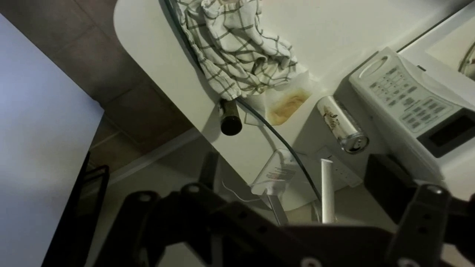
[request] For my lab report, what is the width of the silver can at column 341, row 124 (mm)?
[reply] 52 mm
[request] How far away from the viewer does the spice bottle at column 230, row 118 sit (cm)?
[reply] 55.2 cm
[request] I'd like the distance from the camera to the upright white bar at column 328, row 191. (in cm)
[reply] 59.7 cm
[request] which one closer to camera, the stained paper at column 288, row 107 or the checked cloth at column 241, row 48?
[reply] The checked cloth
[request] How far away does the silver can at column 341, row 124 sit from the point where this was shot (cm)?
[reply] 57.8 cm
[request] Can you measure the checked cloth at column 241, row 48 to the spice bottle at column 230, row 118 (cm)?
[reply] 13.9 cm
